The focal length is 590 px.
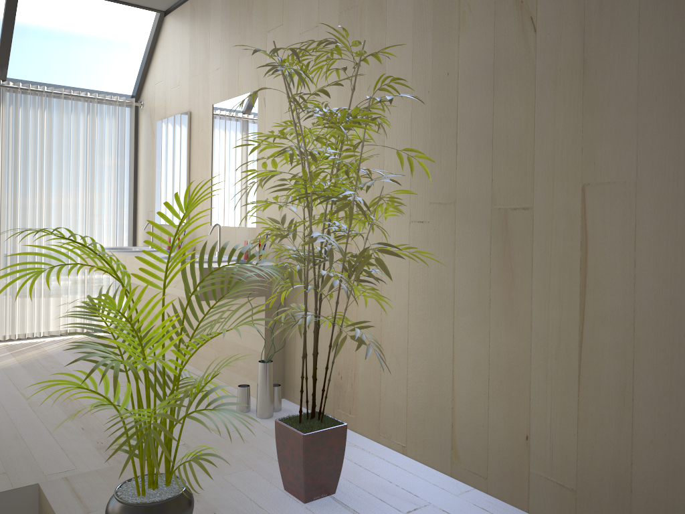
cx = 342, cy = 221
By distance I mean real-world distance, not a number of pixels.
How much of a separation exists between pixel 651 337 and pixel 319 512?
49.5 inches

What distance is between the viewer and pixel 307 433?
7.00 ft

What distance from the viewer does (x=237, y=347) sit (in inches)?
141

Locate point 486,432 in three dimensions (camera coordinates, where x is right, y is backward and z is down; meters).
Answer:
(0.55, -2.27, 0.81)

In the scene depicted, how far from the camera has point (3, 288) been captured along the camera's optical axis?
1.80 meters

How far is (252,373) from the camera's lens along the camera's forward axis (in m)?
3.45

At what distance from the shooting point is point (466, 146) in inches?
93.2

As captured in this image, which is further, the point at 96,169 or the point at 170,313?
the point at 96,169

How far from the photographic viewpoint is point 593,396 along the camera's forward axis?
1932 millimetres

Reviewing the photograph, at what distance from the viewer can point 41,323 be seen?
4.91 m

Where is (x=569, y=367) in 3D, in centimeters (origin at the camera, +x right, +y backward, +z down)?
(77, -200, 49)

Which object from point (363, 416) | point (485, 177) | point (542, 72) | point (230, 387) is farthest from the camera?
point (230, 387)

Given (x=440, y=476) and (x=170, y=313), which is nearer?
(x=440, y=476)

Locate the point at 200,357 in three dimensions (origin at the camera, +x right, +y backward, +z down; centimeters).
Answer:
(-96, -401, 92)

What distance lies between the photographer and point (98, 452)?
2.59 metres

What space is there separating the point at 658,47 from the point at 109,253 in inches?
149

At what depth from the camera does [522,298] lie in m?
2.15

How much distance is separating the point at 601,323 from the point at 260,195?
7.42 feet

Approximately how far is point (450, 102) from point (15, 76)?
46.4ft

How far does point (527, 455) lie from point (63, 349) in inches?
148

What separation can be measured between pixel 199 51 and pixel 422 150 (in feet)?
8.30

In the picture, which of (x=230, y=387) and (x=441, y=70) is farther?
(x=230, y=387)

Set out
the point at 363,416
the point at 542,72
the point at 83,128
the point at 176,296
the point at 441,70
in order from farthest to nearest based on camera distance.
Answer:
the point at 83,128 > the point at 176,296 > the point at 363,416 > the point at 441,70 > the point at 542,72
